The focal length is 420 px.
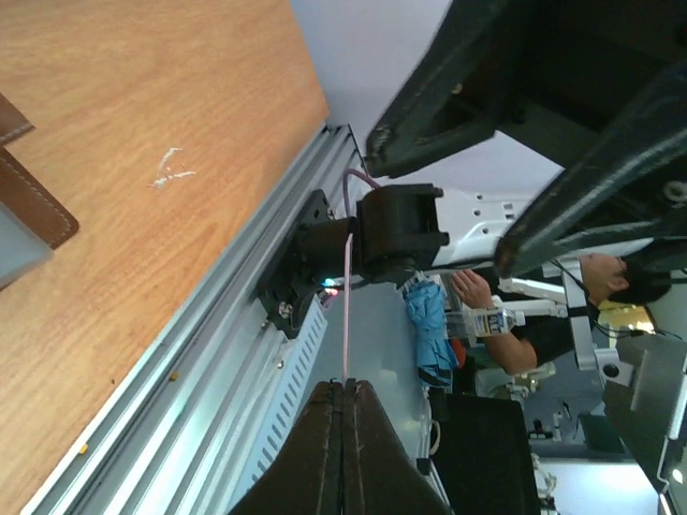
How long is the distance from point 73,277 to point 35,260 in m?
0.064

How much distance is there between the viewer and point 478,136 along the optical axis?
15.5 centimetres

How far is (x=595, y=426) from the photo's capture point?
3.149m

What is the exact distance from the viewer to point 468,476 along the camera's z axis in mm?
1302

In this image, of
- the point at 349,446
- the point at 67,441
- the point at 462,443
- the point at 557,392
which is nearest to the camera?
the point at 349,446

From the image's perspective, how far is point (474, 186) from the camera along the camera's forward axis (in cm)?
71.8

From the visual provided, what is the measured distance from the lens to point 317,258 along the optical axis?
0.430 metres

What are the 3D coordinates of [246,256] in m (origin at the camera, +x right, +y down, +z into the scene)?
(-0.083, 0.002, 0.373)

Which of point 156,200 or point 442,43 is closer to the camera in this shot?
point 442,43

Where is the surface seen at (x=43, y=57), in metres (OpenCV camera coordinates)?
(-0.162, -0.107, 0.227)

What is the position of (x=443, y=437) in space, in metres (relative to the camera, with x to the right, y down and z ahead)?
(0.354, 0.623, 1.425)

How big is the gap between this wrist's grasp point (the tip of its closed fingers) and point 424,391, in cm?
80.1

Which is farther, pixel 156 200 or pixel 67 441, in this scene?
pixel 156 200

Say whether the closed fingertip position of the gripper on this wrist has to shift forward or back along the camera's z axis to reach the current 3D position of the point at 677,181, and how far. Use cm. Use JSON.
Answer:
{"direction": "forward", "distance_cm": 2.2}

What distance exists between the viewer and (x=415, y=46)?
1.950 ft

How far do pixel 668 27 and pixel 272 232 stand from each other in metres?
0.346

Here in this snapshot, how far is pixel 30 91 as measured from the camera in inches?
8.55

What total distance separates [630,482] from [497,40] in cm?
386.3

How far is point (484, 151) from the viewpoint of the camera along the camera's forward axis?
66.7cm

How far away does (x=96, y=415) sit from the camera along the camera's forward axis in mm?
222

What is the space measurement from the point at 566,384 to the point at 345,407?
154.25 inches

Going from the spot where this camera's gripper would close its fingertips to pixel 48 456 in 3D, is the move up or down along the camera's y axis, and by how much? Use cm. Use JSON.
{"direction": "down", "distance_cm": 6.2}

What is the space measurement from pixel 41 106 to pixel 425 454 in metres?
0.781

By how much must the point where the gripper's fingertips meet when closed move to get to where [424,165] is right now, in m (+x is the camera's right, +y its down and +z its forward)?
(0.027, -0.063, 0.041)

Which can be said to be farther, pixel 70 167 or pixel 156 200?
pixel 156 200

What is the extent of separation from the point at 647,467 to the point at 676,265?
0.336 metres

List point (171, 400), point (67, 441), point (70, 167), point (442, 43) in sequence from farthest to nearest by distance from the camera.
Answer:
1. point (171, 400)
2. point (70, 167)
3. point (67, 441)
4. point (442, 43)
